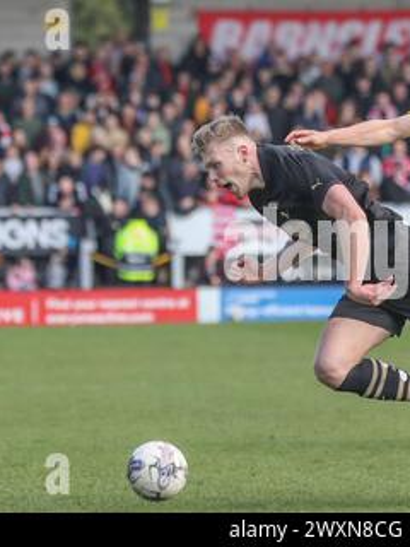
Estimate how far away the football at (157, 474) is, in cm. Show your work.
Edge pixels: (126, 470), (188, 470)
Real span ≈ 30.8 cm
Apparent span = 188 − 126 = 62 px
Focal length ≈ 1820 px
Distance = focal length × real span ÷ apparent span = 1820 × 30.8 ÷ 62 = 904.1 cm
